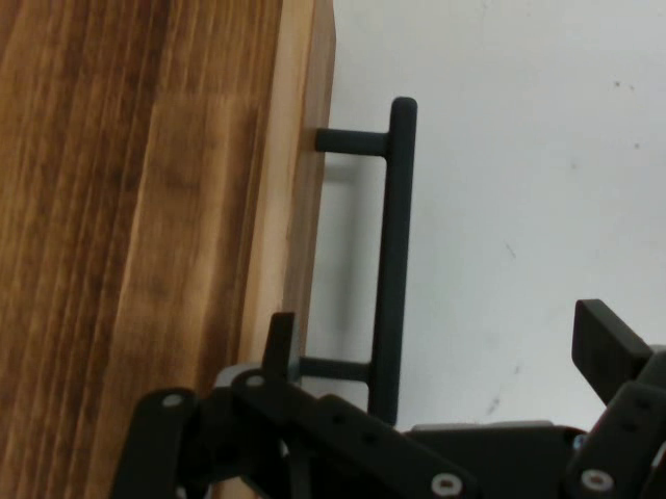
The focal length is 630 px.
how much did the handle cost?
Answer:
can't tell the price from a photo.
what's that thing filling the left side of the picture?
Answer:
it's a brown wooden piece with visible grain and a lighter edge.
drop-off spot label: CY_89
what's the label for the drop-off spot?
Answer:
the drop-off spot label is CY_89.
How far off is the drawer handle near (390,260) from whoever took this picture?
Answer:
approx. 32.2 cm
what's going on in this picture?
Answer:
a black gripper is near a dark bar handle that sticks out from the side of a brown wooden piece, with a pale, slightly marked surface behind it.
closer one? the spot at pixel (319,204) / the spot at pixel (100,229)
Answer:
the spot at pixel (100,229)
